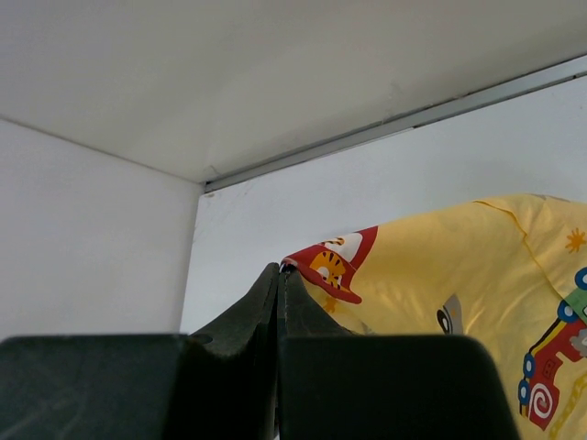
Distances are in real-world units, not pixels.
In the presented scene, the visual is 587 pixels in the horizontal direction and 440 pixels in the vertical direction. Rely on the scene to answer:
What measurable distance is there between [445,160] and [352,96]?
0.552 ft

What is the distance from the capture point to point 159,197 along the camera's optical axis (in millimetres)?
886

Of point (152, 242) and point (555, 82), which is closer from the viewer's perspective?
point (555, 82)

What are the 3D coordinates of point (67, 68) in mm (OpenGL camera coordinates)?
(-345, 234, -542)

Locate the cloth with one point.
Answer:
(459, 275)

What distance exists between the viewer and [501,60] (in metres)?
0.45

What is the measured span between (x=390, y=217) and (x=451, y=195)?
3.68 inches

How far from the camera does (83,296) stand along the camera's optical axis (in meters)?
0.76

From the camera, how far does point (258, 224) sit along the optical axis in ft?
2.49

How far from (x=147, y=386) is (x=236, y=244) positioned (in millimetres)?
777

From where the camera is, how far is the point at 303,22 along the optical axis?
42.3 cm

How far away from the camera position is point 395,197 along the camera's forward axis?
1.787 ft

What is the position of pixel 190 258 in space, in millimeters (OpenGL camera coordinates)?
(-267, -92, -921)

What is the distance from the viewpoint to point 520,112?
0.45 m

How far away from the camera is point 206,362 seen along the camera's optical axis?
0.133 feet

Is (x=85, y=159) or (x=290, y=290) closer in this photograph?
(x=290, y=290)

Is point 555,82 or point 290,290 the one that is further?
point 555,82

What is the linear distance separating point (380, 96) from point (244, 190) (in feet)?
1.28
